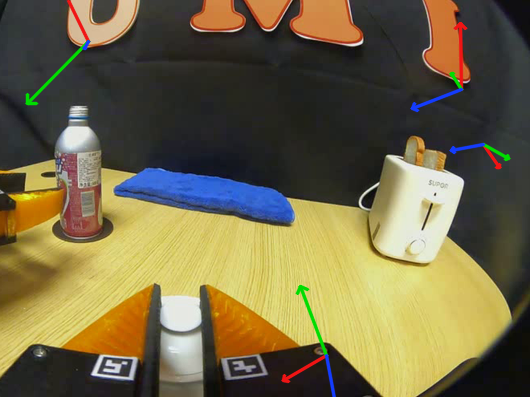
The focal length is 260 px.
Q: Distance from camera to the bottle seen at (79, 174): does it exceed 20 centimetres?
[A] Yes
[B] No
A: A
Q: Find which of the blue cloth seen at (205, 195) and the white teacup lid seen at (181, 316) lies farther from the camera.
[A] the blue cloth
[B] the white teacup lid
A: A
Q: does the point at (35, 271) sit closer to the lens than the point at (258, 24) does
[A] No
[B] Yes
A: B
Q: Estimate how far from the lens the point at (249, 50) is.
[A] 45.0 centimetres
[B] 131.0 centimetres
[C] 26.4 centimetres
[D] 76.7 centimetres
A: A
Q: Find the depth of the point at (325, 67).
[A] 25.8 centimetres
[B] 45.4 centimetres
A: B
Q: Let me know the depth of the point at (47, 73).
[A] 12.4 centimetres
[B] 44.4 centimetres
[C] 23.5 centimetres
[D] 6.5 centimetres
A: B
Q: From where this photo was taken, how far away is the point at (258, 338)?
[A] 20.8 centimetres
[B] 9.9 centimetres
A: B
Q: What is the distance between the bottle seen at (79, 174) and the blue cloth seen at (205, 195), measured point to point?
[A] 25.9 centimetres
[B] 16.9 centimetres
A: A
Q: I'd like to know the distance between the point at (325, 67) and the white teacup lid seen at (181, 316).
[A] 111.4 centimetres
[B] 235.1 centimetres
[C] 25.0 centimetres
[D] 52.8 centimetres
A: D
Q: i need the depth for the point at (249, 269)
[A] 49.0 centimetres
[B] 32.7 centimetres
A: B
